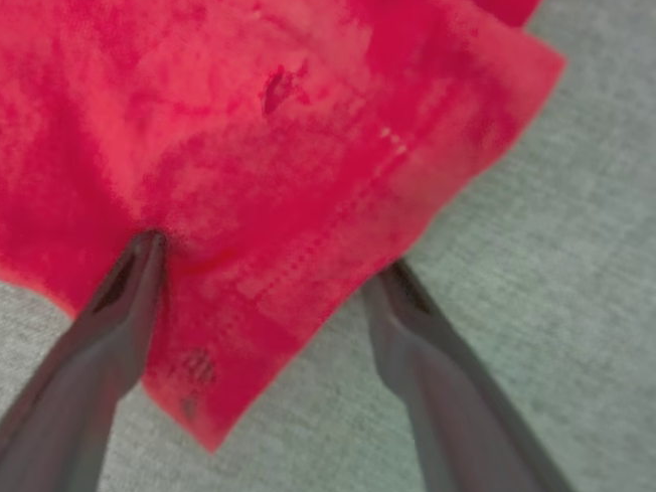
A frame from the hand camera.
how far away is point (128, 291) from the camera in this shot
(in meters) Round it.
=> Roughly 0.08 m.
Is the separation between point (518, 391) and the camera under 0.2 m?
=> Yes.
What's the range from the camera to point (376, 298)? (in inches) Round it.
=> Roughly 4 in.
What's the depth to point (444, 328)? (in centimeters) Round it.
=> Roughly 9 cm.
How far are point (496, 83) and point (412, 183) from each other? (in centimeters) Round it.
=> Roughly 2 cm.
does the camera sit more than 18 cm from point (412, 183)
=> No.
